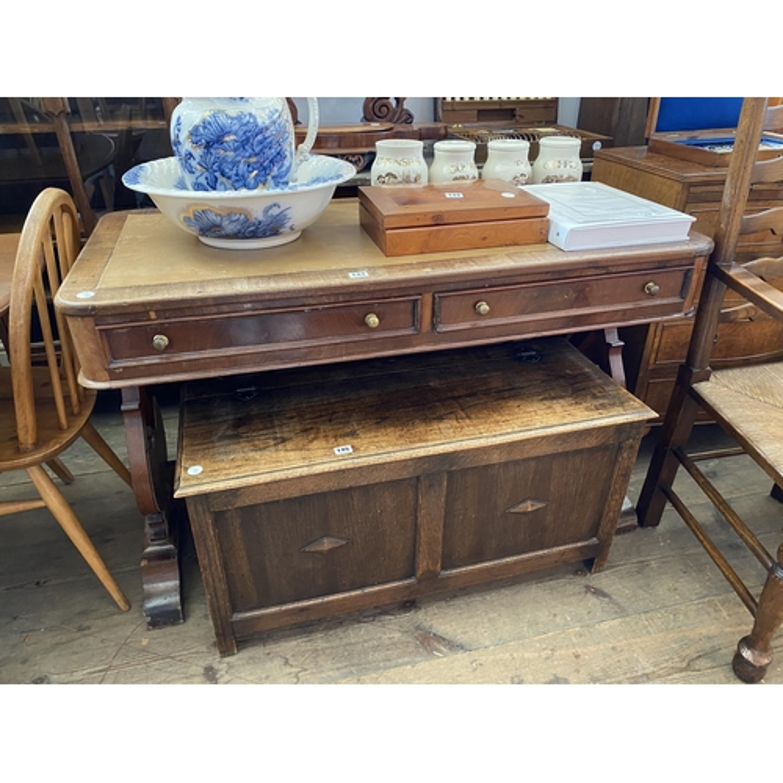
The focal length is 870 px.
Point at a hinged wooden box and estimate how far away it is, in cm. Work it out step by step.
Position in the image: (401, 479)
Endpoints: (190, 517), (641, 432)
Span in pixels = sqrt((641 - 190)^2 + (517 - 432)^2) = 459 px
Physical span: about 86.3 cm
Depth = focal length * physical span / span in pixels = 870 * 86.3 / 459 = 163.6 cm
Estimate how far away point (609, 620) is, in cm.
177.4
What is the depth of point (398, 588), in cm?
171.3
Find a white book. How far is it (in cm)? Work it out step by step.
Position in the image: (606, 216)
Endpoints: (522, 188), (689, 229)
Span in pixels = sqrt((689 - 522)^2 + (229 - 188)^2) = 172 px
Physical span: about 31.5 cm
Depth = focal length * physical span / span in pixels = 870 * 31.5 / 172 = 159.3 cm
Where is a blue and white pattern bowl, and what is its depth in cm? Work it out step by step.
Position in the image: (243, 204)
Endpoints: (127, 187), (331, 199)
Span in pixels = sqrt((331 - 127)^2 + (199 - 187)^2) = 204 px
Physical span: about 35.3 cm
Depth = focal length * physical span / span in pixels = 870 * 35.3 / 204 = 150.5 cm
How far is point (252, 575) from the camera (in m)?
1.597
